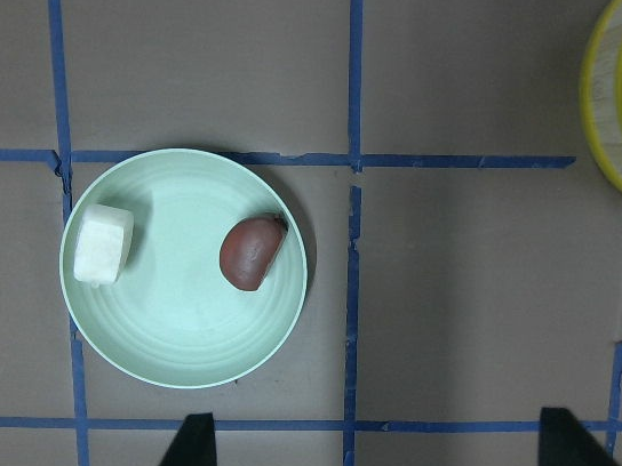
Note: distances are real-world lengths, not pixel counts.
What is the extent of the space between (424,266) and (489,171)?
0.097 metres

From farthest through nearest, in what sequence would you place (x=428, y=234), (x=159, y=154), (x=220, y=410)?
(x=220, y=410), (x=428, y=234), (x=159, y=154)

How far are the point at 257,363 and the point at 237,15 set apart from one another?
28.3cm

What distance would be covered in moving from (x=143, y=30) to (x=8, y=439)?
1.247ft

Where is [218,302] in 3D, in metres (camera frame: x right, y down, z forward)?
(-0.079, 0.059, 0.458)

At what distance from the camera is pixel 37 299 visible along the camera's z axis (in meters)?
0.467

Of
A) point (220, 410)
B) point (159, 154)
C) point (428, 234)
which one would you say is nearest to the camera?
point (159, 154)

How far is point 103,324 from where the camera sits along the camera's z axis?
450 millimetres

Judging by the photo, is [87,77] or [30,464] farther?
[30,464]

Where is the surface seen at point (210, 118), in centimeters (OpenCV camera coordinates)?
(-8.2, -9.4, 44.0)

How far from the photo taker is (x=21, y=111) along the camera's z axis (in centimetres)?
44.3

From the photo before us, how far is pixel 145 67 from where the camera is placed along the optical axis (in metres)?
0.435

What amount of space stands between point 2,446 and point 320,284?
0.325 metres

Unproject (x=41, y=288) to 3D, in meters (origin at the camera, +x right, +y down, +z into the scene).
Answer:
(-0.231, 0.048, 0.465)

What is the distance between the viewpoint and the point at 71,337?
471mm

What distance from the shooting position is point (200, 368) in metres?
0.456

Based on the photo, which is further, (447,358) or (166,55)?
(447,358)

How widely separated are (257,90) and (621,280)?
351 millimetres

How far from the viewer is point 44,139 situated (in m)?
0.446

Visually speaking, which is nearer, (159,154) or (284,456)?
(159,154)

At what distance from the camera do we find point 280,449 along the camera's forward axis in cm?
48.3

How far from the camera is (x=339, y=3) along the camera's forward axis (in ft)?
1.386

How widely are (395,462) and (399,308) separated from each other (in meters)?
0.145
